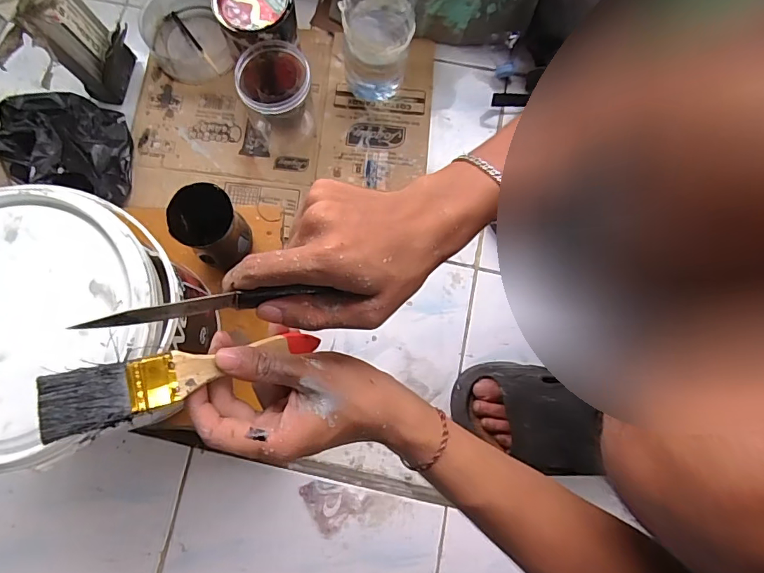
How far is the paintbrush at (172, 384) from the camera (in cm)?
27.8
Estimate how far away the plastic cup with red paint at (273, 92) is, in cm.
59.7
